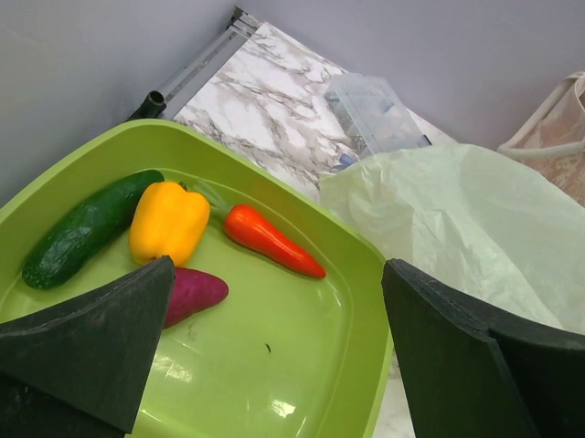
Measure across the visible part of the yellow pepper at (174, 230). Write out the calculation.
True size ≈ 6.6 cm
Edge pixels: (134, 213), (198, 241)
Apparent size = sqrt((198 - 134)^2 + (241 - 213)^2) = 70 px
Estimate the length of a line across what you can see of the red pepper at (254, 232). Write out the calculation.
True size ≈ 17.7 cm
Edge pixels: (196, 188), (314, 277)
Apparent size = sqrt((314 - 196)^2 + (277 - 188)^2) = 148 px
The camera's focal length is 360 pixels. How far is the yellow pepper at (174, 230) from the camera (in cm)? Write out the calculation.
Depth = focal length * true size / apparent size = 360 * 6.6 / 70 = 33.9 cm
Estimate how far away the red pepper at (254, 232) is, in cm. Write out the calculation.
Depth = focal length * true size / apparent size = 360 * 17.7 / 148 = 43.1 cm
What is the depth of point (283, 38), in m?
0.705
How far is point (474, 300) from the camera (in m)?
0.097
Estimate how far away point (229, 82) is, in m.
0.579
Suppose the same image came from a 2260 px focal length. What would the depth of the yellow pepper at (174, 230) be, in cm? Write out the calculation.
Depth = focal length * true size / apparent size = 2260 * 6.6 / 70 = 213.1 cm
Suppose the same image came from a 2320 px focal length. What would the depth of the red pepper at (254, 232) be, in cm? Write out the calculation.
Depth = focal length * true size / apparent size = 2320 * 17.7 / 148 = 277.5 cm
